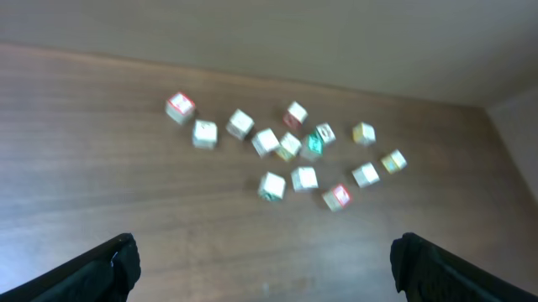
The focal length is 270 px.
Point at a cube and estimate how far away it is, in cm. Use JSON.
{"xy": [239, 125], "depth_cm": 45.1}
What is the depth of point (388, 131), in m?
0.642
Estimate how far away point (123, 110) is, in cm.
41.5
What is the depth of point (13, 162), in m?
0.333
